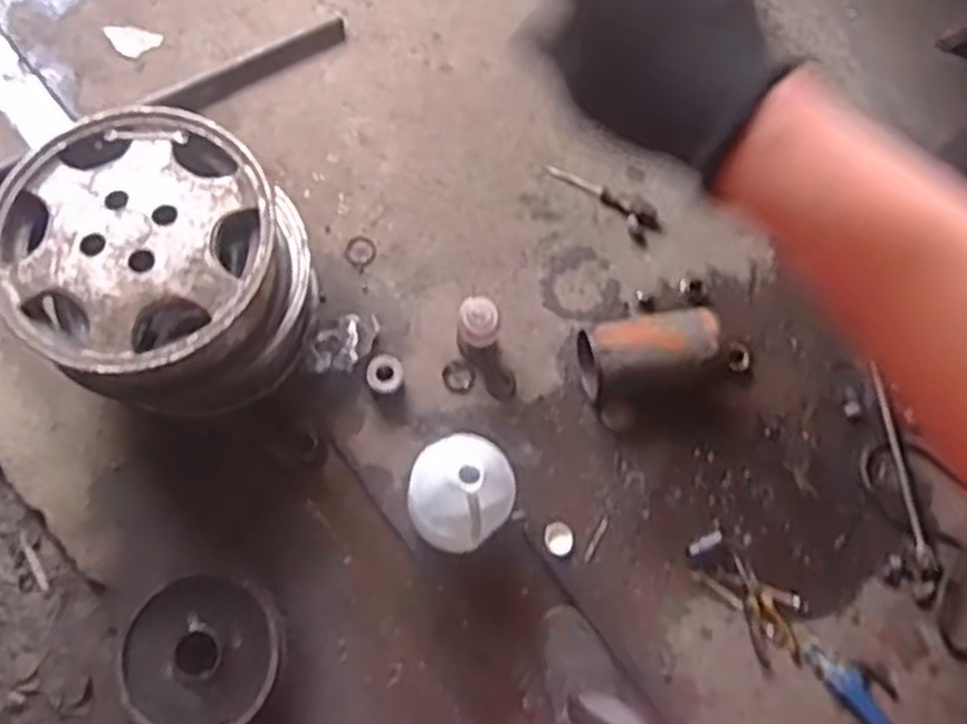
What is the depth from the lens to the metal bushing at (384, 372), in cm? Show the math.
Edge pixels: (384, 354), (384, 395)
Real size across the line of sight ≈ 6.7 cm
Apparent size = 395 - 354 = 41 px
Focal length ≈ 890 px
Depth = focal length × real size / apparent size = 890 × 6.7 / 41 = 145.4 cm
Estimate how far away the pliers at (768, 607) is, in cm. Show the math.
Edge pixels: (736, 551), (771, 672)
Real size across the line of sight ≈ 18.5 cm
Apparent size = √((771 - 736)² + (672 - 551)²) = 126 px
Depth = focal length × real size / apparent size = 890 × 18.5 / 126 = 130.7 cm
